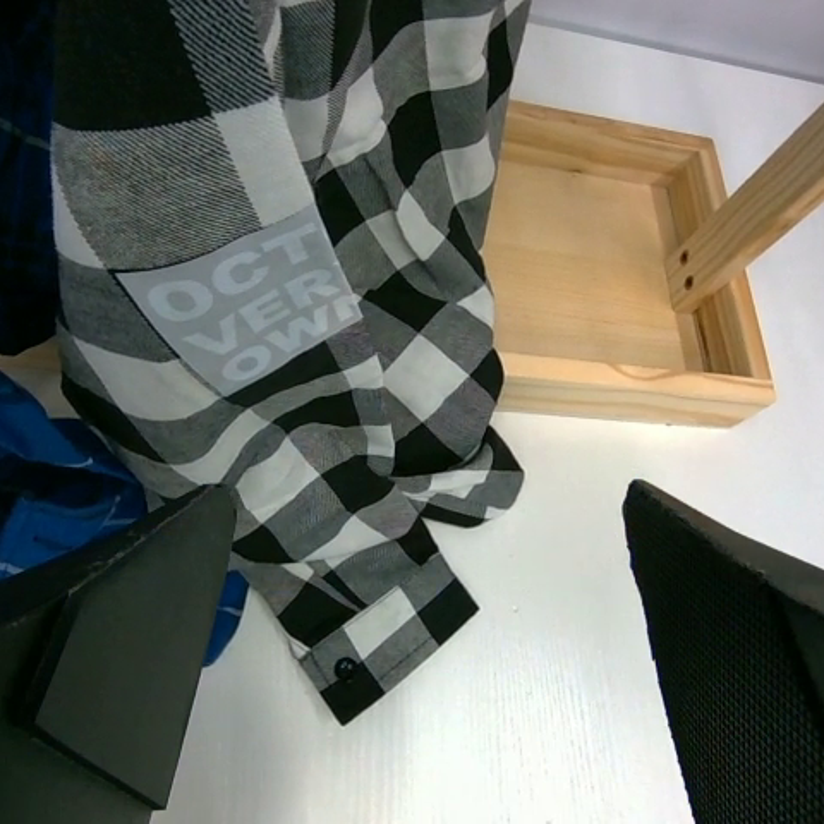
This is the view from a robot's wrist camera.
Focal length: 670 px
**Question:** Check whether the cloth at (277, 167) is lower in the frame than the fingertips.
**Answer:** No

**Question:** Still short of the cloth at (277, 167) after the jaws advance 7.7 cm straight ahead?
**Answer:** No

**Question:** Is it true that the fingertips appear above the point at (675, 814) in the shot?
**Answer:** Yes

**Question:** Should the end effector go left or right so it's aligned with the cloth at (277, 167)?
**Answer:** left

